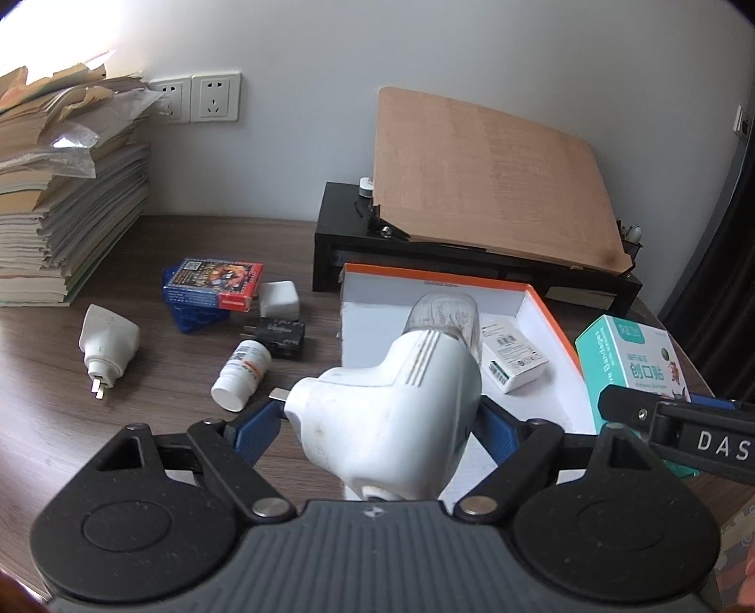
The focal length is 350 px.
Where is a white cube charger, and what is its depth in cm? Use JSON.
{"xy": [279, 299], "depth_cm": 34.3}
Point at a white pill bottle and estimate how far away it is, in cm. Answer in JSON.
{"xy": [240, 372], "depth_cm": 25.9}
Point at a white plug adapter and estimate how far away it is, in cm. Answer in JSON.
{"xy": [106, 343], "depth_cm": 23.6}
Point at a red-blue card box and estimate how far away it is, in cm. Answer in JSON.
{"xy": [212, 282], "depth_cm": 30.7}
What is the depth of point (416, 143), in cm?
41.5
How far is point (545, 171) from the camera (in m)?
0.44
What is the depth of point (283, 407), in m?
0.12
